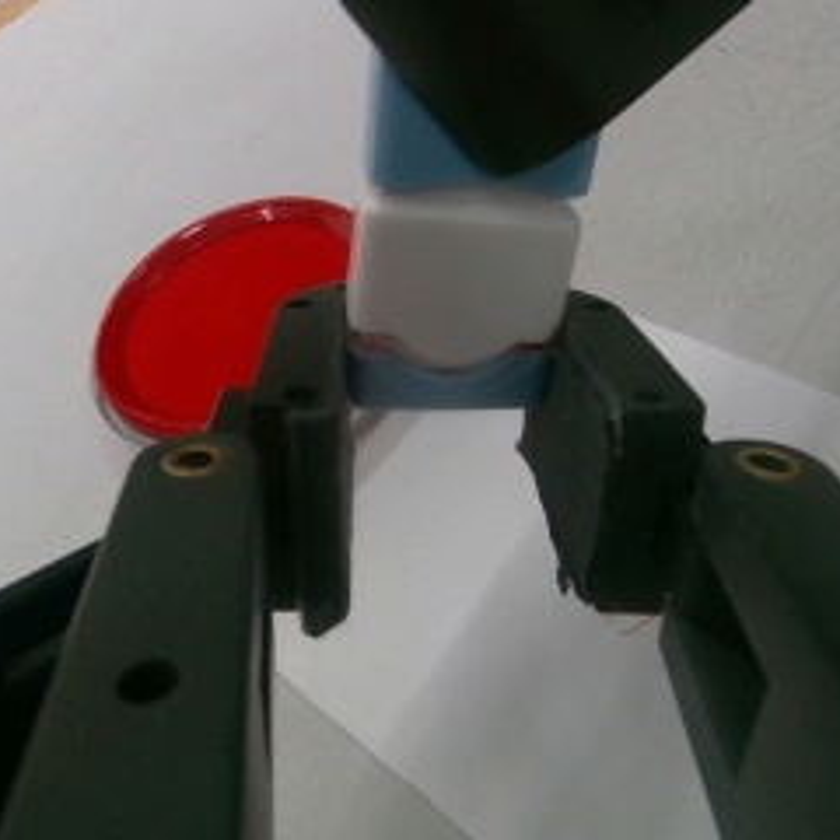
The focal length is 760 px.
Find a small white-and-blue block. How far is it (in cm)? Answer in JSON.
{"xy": [418, 159], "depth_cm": 7.2}
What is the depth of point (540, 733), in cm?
12.5
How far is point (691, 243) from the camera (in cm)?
17.7
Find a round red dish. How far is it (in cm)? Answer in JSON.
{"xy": [183, 323], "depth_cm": 18.8}
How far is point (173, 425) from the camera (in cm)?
16.6
